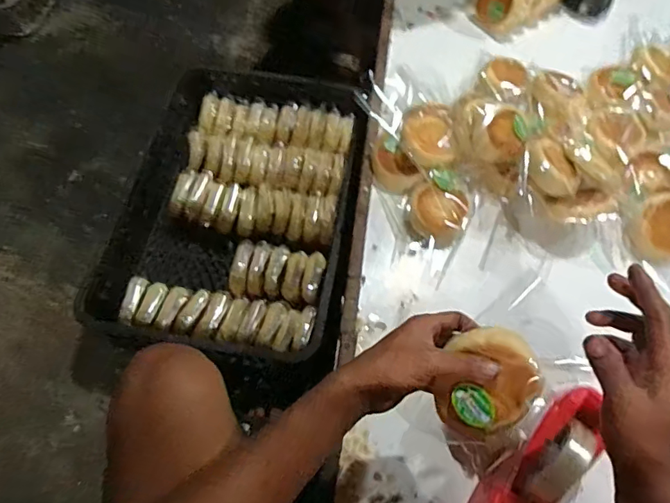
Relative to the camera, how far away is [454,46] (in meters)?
0.956

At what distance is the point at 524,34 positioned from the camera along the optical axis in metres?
0.985

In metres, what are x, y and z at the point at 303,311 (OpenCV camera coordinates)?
(-0.055, 0.104, 0.883)

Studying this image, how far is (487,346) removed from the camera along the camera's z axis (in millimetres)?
447

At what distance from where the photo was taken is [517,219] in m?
0.760

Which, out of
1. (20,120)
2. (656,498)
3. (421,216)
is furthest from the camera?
(20,120)

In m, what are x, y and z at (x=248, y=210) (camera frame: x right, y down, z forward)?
(-0.169, -0.079, 0.987)

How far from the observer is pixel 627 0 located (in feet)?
3.370

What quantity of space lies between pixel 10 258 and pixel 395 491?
34.50 inches

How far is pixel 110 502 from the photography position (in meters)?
0.447

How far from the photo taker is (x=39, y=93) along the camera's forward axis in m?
1.320

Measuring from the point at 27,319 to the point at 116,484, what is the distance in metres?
0.662

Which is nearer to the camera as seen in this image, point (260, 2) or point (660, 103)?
point (660, 103)

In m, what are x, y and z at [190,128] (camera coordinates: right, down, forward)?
(-0.309, -0.263, 1.091)

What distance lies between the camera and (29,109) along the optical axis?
1322 mm

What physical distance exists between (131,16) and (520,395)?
53.35 inches

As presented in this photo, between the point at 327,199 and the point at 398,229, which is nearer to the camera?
the point at 398,229

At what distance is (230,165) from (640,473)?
86.6 centimetres

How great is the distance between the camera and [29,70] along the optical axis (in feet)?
4.195

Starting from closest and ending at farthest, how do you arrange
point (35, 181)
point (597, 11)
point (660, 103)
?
1. point (660, 103)
2. point (597, 11)
3. point (35, 181)

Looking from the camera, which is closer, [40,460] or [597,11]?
[40,460]

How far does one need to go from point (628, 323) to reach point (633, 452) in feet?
0.360

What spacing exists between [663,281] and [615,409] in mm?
450
